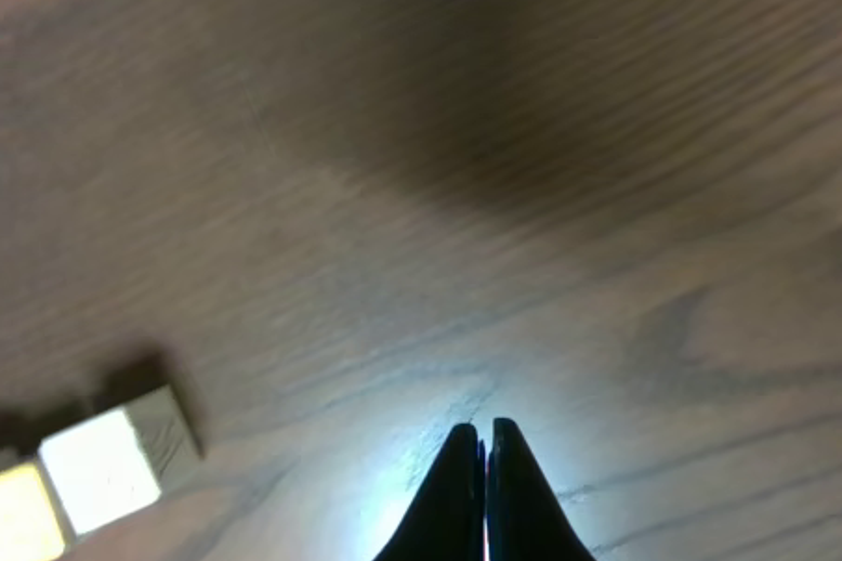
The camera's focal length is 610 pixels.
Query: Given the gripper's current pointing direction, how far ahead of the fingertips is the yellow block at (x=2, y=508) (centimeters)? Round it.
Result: ~6 cm
